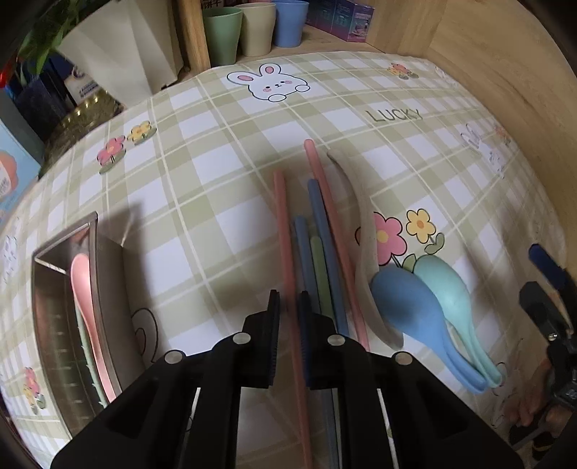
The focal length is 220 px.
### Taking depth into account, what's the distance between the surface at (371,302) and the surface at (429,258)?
Taking depth into account, the surface at (371,302) and the surface at (429,258) are 68 millimetres apart.

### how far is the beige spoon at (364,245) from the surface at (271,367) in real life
Going straight from the surface at (271,367) to the beige spoon at (364,245) covers 92 millimetres.

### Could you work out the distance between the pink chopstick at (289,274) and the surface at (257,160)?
distance from the pink chopstick at (289,274) to the surface at (257,160) is roughly 93 millimetres

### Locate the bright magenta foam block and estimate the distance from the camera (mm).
No bright magenta foam block in view, so I can't say.

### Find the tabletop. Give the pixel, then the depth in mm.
(202,152), 170 millimetres

